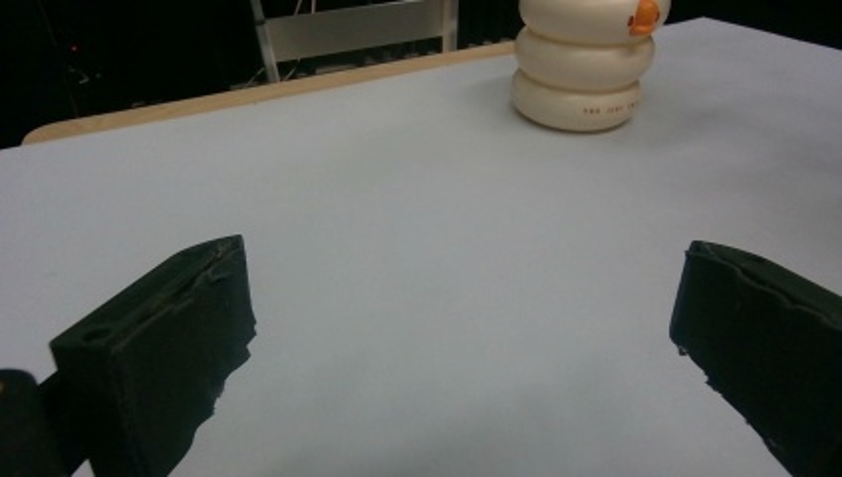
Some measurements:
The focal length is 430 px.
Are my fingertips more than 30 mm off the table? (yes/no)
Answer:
Yes.
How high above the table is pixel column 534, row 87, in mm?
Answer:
About 29 mm.
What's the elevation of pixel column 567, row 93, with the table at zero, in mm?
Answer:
About 31 mm.
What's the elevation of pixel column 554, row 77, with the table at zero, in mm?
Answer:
About 41 mm.
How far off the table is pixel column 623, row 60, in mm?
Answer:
About 56 mm.
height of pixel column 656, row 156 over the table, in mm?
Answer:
About 0 mm.
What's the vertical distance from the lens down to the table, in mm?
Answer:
About 159 mm.
